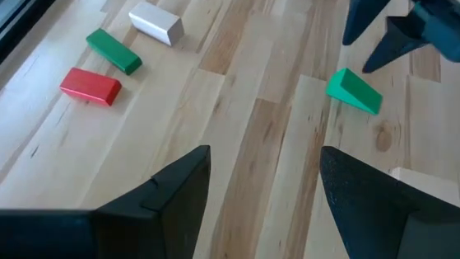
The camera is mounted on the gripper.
[request] Sideways direction to move the gripper away from the plain wood block near (155,21)?
[reply] Right
[request] State whether the fingertips appear to the right or left of the red block near (85,85) in the image.
[reply] Right
[request] Quick check: is the end effector to the right of the green block near (110,49)? Reply YES or NO.
[reply] YES
[request] What's the vertical direction in the image for the gripper to approach the green block near (110,49)?
[reply] Up
